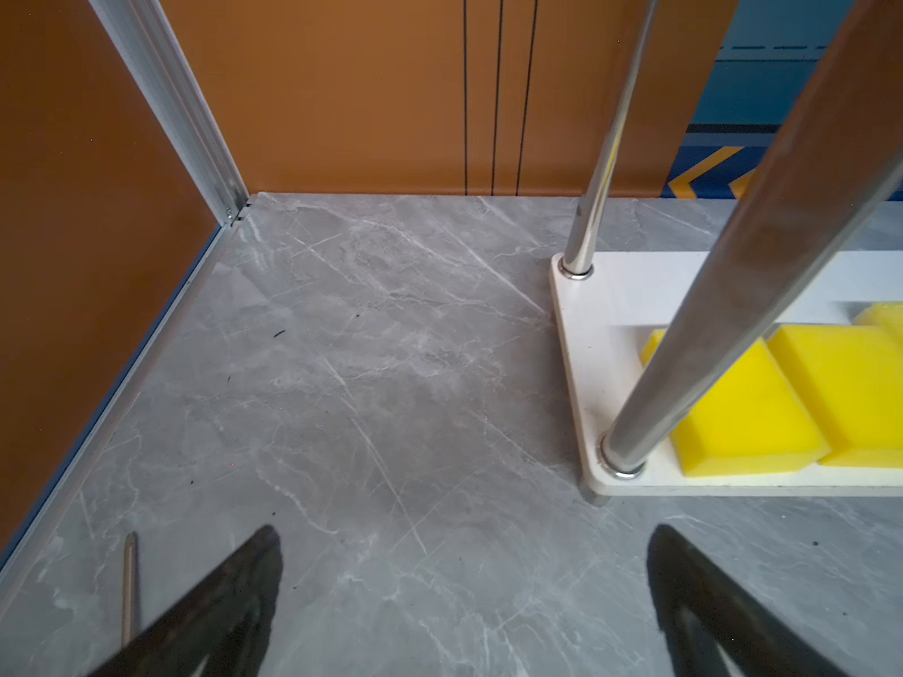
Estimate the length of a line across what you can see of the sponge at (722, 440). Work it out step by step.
Actual size ≈ 7.9 cm
Opposite edges: (681, 467), (795, 394)
Size in pixels = sqrt((795 - 681)^2 + (467 - 394)^2) = 135 px
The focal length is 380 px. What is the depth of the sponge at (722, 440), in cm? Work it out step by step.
Distance from the camera = focal length * actual size / size in pixels = 380 * 7.9 / 135 = 22.2 cm
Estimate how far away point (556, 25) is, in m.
0.401
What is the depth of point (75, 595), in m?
0.253
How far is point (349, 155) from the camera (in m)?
0.515
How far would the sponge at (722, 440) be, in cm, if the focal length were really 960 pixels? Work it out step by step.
Distance from the camera = focal length * actual size / size in pixels = 960 * 7.9 / 135 = 56.2 cm
